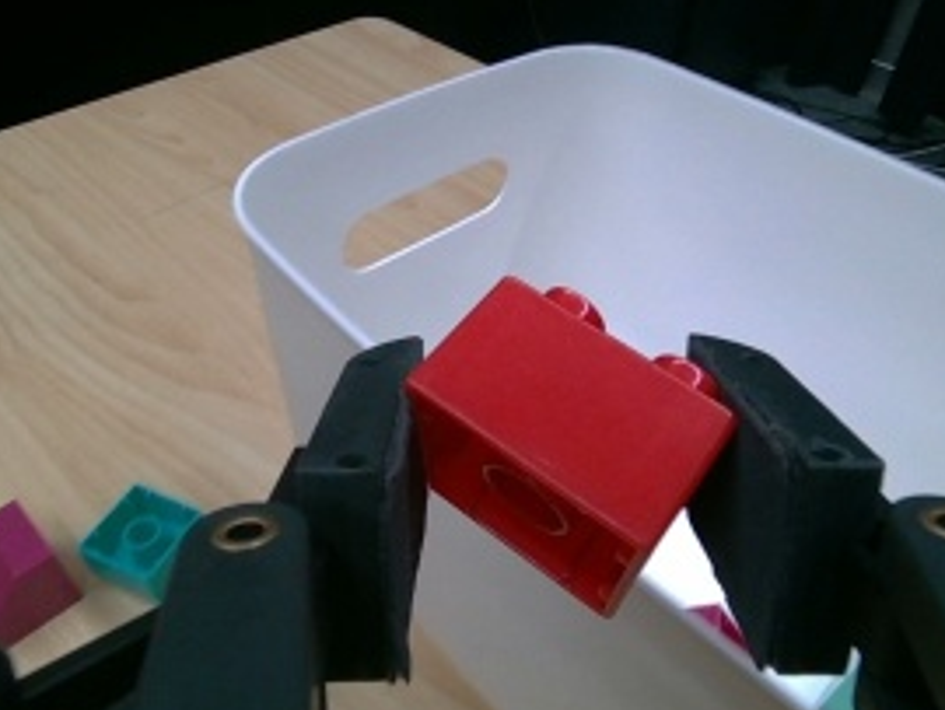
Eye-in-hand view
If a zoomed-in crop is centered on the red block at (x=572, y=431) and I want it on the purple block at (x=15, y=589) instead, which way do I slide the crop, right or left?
left
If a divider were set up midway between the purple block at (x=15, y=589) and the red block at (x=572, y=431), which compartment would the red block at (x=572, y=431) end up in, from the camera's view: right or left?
right
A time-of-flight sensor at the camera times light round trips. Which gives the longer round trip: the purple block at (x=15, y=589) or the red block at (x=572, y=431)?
the purple block
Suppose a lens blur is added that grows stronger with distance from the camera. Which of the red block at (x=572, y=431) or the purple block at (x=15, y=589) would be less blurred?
the red block
